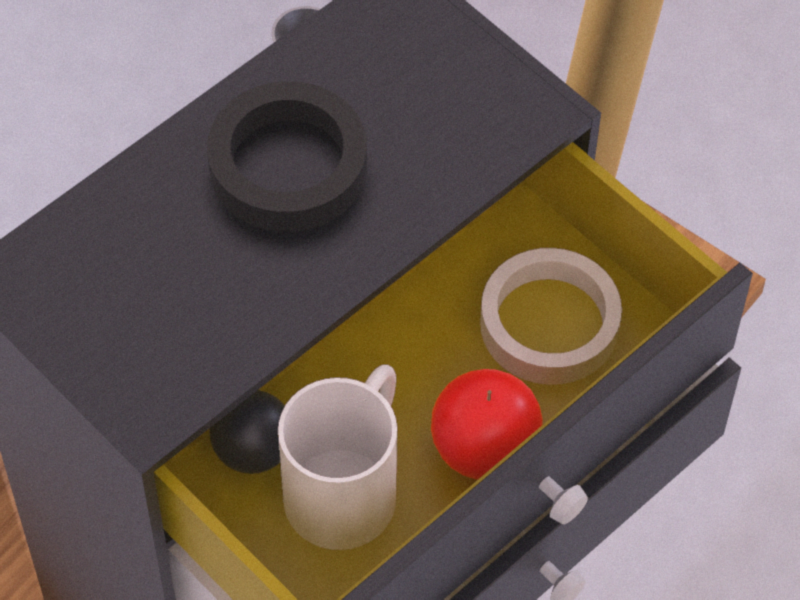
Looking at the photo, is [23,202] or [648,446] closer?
[648,446]

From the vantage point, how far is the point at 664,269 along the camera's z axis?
161.7 cm

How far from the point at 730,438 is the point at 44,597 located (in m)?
1.199

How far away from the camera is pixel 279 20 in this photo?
7.425 ft

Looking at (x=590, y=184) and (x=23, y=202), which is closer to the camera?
(x=590, y=184)

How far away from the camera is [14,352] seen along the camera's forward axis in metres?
1.509

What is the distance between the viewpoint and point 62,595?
1.881m

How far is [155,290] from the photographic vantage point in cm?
152.2

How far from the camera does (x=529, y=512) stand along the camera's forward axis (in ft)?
5.050

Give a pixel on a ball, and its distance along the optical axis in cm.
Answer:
(249,434), 153.2 cm

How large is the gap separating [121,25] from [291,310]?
1.801 m

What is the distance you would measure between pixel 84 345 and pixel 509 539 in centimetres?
30.9

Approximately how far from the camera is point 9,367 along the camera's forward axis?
154.5 cm

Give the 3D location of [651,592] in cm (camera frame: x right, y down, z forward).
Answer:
(30.3, 35.2, 279.6)

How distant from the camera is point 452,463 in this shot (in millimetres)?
1543

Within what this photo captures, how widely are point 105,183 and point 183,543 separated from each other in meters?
0.248

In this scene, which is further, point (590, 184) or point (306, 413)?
point (590, 184)

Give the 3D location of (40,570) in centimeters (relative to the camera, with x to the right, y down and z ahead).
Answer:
(-29.2, 22.0, 188.8)
